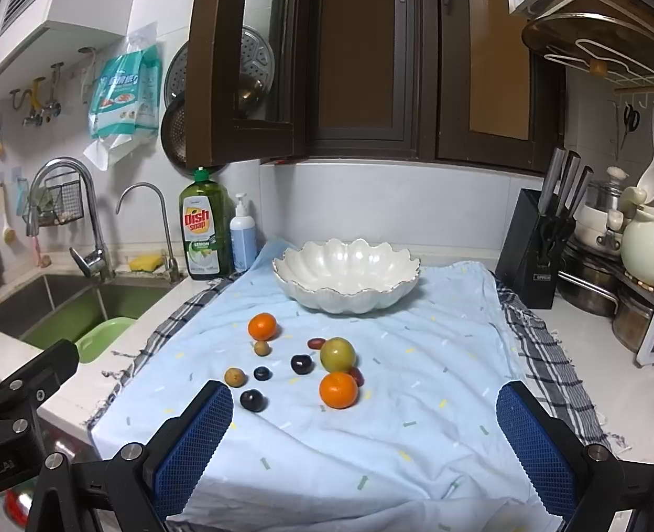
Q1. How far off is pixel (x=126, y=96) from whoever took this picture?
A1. Approximately 0.643 meters.

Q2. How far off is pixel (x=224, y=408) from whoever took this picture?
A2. Approximately 0.100 meters.

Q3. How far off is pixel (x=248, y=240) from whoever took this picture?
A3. Approximately 0.727 meters.

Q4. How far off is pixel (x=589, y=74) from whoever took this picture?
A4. Approximately 0.485 meters.

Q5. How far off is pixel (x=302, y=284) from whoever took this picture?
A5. Approximately 0.658 meters.

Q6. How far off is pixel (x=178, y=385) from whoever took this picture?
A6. Approximately 0.380 meters.

